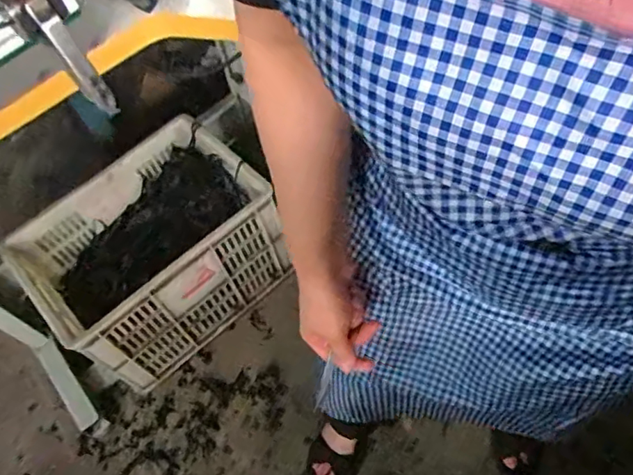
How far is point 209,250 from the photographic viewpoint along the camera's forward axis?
1140mm

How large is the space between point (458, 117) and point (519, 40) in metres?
0.037

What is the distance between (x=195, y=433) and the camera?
1.246 metres

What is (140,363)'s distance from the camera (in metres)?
1.207

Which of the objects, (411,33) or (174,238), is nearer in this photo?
(411,33)

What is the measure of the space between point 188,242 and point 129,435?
0.502 metres

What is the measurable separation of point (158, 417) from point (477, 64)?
1256 millimetres

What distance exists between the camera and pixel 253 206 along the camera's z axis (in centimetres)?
115.7

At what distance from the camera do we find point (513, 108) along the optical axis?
0.218 m

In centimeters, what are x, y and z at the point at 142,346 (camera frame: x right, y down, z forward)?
(-38.6, 24.4, 118.1)

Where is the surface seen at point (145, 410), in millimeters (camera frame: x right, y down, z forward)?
(-417, 425, 1288)

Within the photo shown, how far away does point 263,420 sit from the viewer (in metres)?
1.252

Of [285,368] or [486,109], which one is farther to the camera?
[285,368]

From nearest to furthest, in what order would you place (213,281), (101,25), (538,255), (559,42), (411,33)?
1. (559,42)
2. (411,33)
3. (538,255)
4. (101,25)
5. (213,281)

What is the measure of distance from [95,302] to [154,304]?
11.95 inches

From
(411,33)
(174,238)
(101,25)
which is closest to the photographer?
(411,33)

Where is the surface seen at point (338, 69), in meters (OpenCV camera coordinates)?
(0.010, -0.076, 0.254)

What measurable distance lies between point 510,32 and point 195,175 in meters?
1.213

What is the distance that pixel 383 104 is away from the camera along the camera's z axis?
9.76 inches

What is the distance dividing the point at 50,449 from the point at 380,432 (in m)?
0.820

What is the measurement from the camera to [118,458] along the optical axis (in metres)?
1.240

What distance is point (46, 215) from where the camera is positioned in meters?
1.210

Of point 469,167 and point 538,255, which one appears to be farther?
point 538,255
